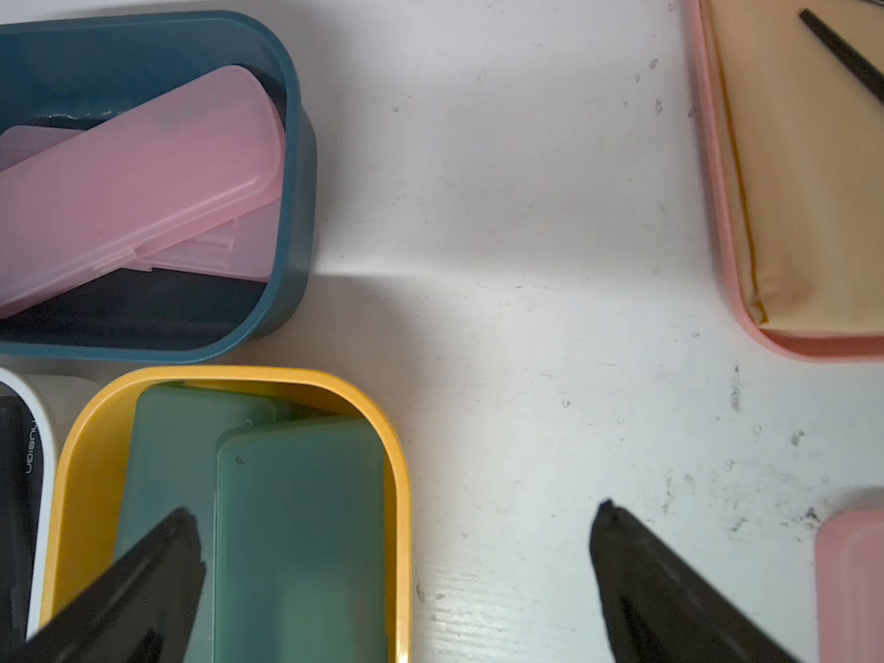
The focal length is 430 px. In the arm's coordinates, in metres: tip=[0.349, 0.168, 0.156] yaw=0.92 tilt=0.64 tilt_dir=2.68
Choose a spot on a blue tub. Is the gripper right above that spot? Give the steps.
Blue tub: at (52, 72)
Going straight down, the gripper lands at: (432, 430)
Error right in the image: about -0.237 m
Error up in the image: about 0.203 m
Image right, in the arm's axes = (cos(yaw), sin(yaw)) = (cos(0.92), sin(0.92)) = (0.606, 0.796)
Image up, in the arm's axes = (-sin(yaw), cos(yaw)) = (-0.796, 0.606)
Move = error right * image right + error up * image up = -0.237 * (0.606, 0.796) + 0.203 * (-0.796, 0.606) = (-0.305, -0.066) m
Target = tip + move = (0.349, 0.168) + (-0.305, -0.066) = (0.044, 0.102) m
Distance to move = sqrt((-0.305)^2 + (-0.066)^2) = 0.312 m
Lined up (within 0.02 m)? 0.312 >= 0.02, so no
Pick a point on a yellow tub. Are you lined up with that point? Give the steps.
Yellow tub: at (90, 476)
Going straight down, the gripper lands at: (432, 430)
Error right in the image: about -0.159 m
Error up in the image: about -0.016 m
Image right, in the arm's axes = (cos(yaw), sin(yaw)) = (cos(0.92), sin(0.92)) = (0.606, 0.796)
Image up, in the arm's axes = (-sin(yaw), cos(yaw)) = (-0.796, 0.606)
Move = error right * image right + error up * image up = -0.159 * (0.606, 0.796) + (-0.016) * (-0.796, 0.606) = (-0.084, -0.136) m
Target = tip + move = (0.349, 0.168) + (-0.084, -0.136) = (0.265, 0.032) m
Distance to move = sqrt((-0.084)^2 + (-0.136)^2) = 0.160 m
Lined up (within 0.02 m)? 0.160 >= 0.02, so no
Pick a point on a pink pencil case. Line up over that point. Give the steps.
Pink pencil case: at (154, 177)
Going straight down, the gripper lands at: (432, 430)
Error right in the image: about -0.150 m
Error up in the image: about 0.128 m
Image right, in the arm's axes = (cos(yaw), sin(yaw)) = (cos(0.92), sin(0.92)) = (0.606, 0.796)
Image up, in the arm's axes = (-sin(yaw), cos(yaw)) = (-0.796, 0.606)
Move = error right * image right + error up * image up = -0.150 * (0.606, 0.796) + 0.128 * (-0.796, 0.606) = (-0.193, -0.042) m
Target = tip + move = (0.349, 0.168) + (-0.193, -0.042) = (0.156, 0.126) m
Distance to move = sqrt((-0.193)^2 + (-0.042)^2) = 0.198 m
Lined up to begin with (within 0.02 m)? 0.198 >= 0.02, so no
